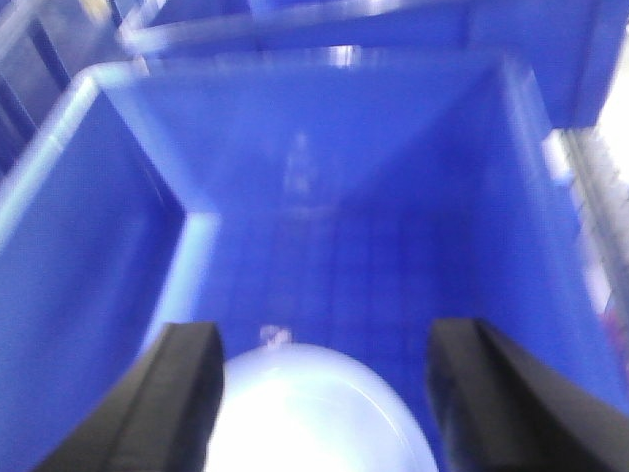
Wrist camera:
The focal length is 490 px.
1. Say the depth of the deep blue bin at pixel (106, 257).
42.7 cm
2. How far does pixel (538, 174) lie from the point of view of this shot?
30.3 cm
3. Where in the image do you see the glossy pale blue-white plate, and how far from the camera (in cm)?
(315, 418), 35.2 cm
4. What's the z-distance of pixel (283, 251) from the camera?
51.1 cm
